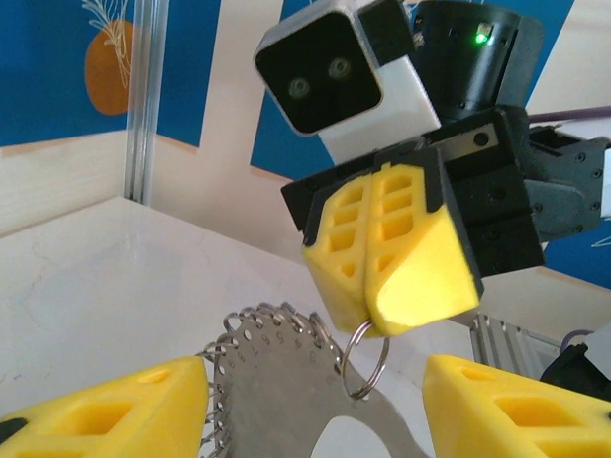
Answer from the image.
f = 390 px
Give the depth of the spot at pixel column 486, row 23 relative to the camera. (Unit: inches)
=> About 7.7 inches.
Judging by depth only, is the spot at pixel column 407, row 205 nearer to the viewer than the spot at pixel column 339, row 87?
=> Yes.
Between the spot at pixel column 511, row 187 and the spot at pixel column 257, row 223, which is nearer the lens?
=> The spot at pixel column 511, row 187.
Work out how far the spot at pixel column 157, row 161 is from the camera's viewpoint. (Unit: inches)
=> About 31.8 inches.
